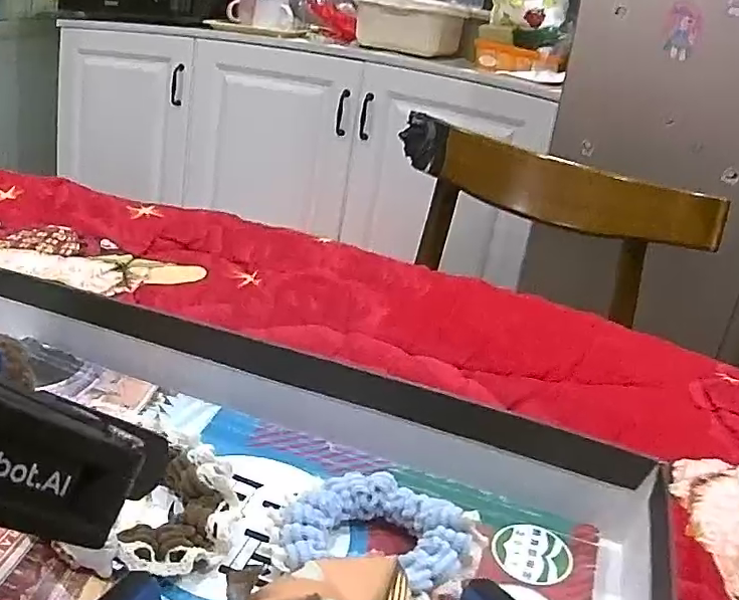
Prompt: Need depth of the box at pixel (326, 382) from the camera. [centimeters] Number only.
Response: 28.9

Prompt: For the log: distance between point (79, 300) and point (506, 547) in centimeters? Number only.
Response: 20.5

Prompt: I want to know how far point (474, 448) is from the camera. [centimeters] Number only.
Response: 27.5

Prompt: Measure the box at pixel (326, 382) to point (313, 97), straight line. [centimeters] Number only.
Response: 152.7

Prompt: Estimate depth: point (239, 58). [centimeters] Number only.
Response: 174.7

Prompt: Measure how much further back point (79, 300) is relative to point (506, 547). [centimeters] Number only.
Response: 6.4

